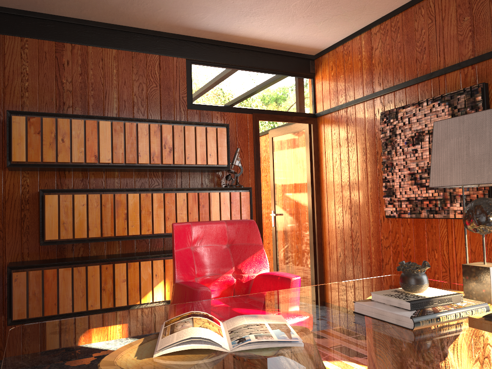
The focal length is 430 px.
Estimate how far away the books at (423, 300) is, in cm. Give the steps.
Edges: (372, 299), (463, 297)
Actual size ≈ 33.2 cm
Size in pixels = √((463 - 372)² + (299 - 297)²) = 91 px
Distance = focal length × actual size / size in pixels = 430 × 33.2 / 91 = 156.9 cm
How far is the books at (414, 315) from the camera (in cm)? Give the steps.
Edges: (355, 312), (490, 310)
Actual size ≈ 48.7 cm
Size in pixels = √((490 - 355)² + (312 - 310)²) = 135 px
Distance = focal length × actual size / size in pixels = 430 × 48.7 / 135 = 155.1 cm
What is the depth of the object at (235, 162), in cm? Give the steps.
Edges: (237, 147), (231, 186)
Actual size ≈ 34.6 cm
Size in pixels = √((237 - 231)² + (186 - 147)²) = 39 px
Distance = focal length × actual size / size in pixels = 430 × 34.6 / 39 = 381.5 cm
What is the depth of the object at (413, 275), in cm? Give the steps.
Edges: (396, 267), (430, 267)
Actual size ≈ 12.2 cm
Size in pixels = 430 - 396 = 34 px
Distance = focal length × actual size / size in pixels = 430 × 12.2 / 34 = 154.3 cm
